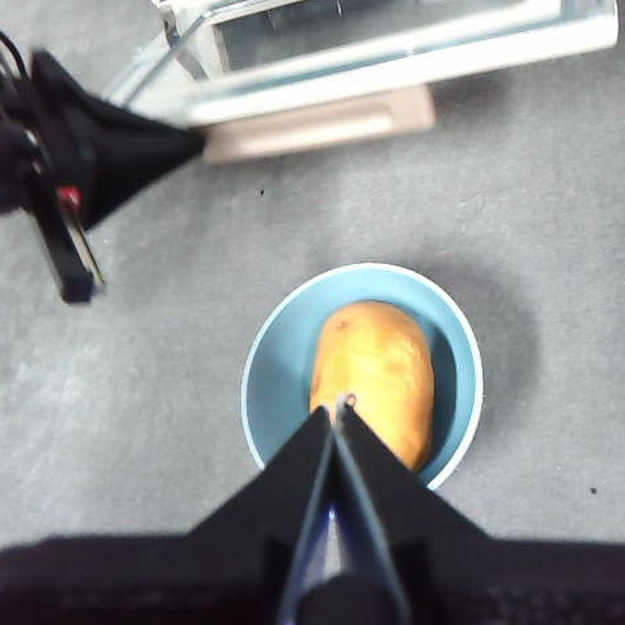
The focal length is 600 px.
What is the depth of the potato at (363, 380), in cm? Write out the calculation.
Actual size ≈ 5.7 cm
Opposite edges: (314, 373), (434, 391)
Size in the image = √((434 - 314)² + (391 - 373)²) = 121 px
Distance from the camera = focal length · actual size / size in the image = 600 · 5.7 / 121 = 28.3 cm
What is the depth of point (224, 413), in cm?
36.9
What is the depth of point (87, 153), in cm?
28.6
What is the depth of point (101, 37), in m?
0.532
